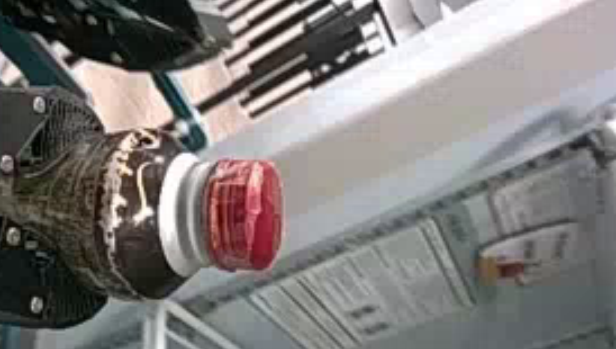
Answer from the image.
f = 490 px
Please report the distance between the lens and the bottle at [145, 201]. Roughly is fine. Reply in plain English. It's 5 in away.
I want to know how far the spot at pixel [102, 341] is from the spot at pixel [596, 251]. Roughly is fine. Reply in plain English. Roughly 15 in.
